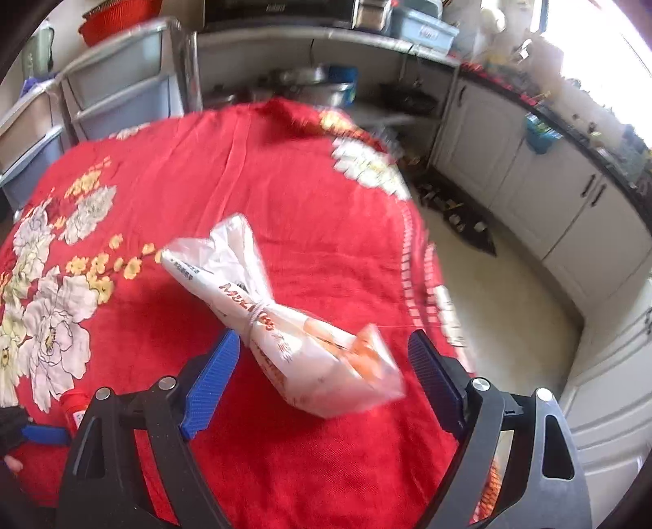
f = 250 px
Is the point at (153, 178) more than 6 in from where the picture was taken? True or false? true
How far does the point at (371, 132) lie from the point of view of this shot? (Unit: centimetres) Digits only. 94.7
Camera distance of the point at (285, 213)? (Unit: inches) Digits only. 9.3
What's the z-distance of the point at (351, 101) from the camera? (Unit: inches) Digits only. 36.3
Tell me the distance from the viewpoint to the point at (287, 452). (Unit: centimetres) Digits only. 12.3
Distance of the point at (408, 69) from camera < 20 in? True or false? false
